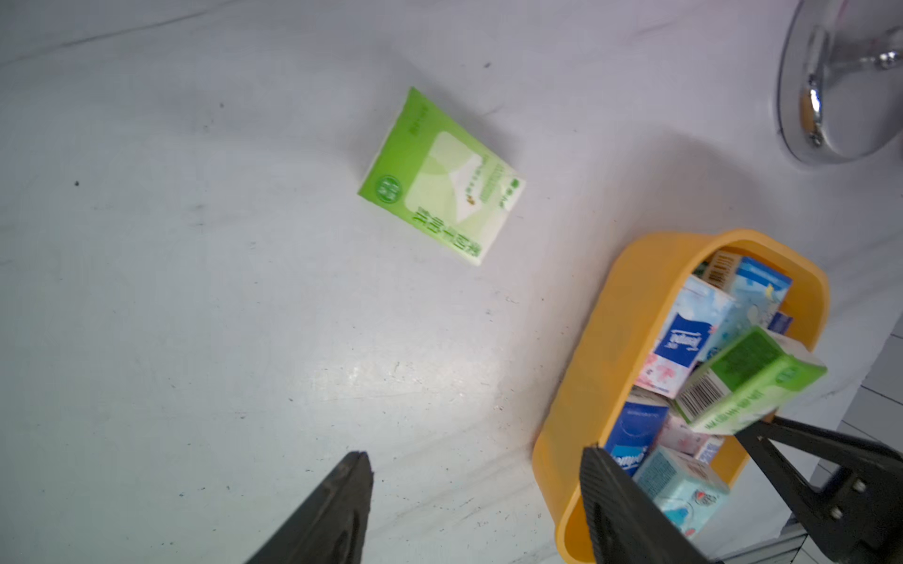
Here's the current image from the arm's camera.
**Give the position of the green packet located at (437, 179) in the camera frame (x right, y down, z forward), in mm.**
[-12, -46, 151]

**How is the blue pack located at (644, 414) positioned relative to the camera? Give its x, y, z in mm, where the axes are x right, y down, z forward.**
[121, 82, 210]

